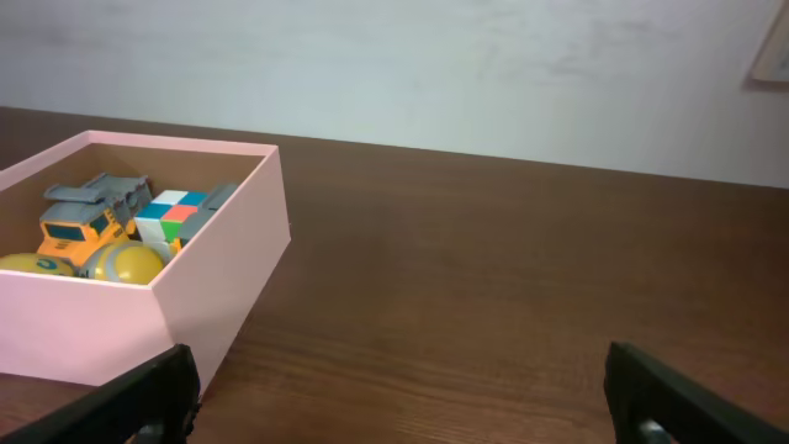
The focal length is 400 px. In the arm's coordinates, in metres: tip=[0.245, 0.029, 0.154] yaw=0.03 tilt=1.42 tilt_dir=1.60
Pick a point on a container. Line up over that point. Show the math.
Container: at (100, 327)
Spot straight below the gripper: below the image
Offset right in the image ≈ -0.164 m
Offset up in the image ≈ 0.095 m
Image right, in the arm's axes = (cos(yaw), sin(yaw)) = (cos(0.03), sin(0.03)) = (1.000, 0.030)
Image up, in the arm's axes = (-sin(yaw), cos(yaw)) = (-0.030, 1.000)
Move = offset right × image right + offset up × image up = -0.164 × (1.000, 0.030) + 0.095 × (-0.030, 1.000) = (-0.167, 0.090) m
Goal = tip + move = (0.245, 0.029) + (-0.167, 0.090) = (0.078, 0.119) m
Length of the move = √((-0.167)² + 0.090²) = 0.190 m
Already lined up (within 0.02 m)? 0.190 ≥ 0.02, so no
